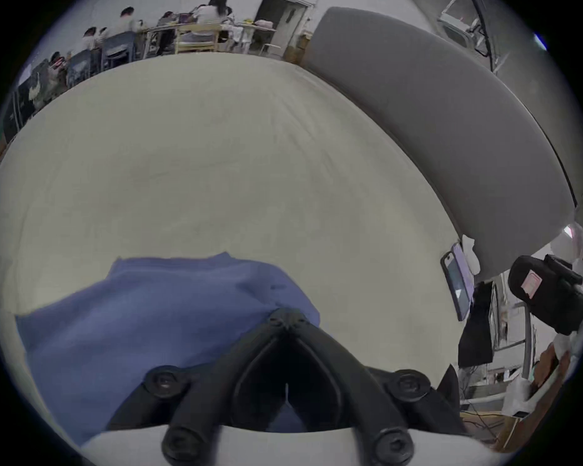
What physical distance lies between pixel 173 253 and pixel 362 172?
331mm

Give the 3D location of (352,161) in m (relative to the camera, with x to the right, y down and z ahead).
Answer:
(0.120, -0.140, 0.317)

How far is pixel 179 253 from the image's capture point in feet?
0.457

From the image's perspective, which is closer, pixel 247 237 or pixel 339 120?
pixel 247 237

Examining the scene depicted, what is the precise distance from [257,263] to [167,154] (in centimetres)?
18.6

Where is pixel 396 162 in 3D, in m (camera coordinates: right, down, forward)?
(0.299, -0.200, 0.423)

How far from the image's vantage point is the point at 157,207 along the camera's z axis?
0.148 m

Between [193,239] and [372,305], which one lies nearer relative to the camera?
[193,239]

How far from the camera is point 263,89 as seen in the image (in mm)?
371

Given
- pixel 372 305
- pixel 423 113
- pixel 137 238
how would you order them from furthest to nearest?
pixel 423 113, pixel 372 305, pixel 137 238

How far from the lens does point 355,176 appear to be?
0.970 feet

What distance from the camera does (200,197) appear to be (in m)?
0.172

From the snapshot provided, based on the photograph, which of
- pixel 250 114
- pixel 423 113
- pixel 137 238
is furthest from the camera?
pixel 423 113

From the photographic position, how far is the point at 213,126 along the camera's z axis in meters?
0.234

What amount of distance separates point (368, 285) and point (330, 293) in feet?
0.185

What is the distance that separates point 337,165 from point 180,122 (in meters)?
0.280

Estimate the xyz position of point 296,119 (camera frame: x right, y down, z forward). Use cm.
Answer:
(1.1, -24.3, 32.8)

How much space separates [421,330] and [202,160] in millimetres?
390

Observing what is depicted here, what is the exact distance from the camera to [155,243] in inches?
5.25

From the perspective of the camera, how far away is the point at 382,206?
28.2 centimetres

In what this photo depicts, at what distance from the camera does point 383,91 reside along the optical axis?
0.492m

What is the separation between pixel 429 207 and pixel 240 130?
0.479m

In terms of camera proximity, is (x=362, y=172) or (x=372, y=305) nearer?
(x=372, y=305)
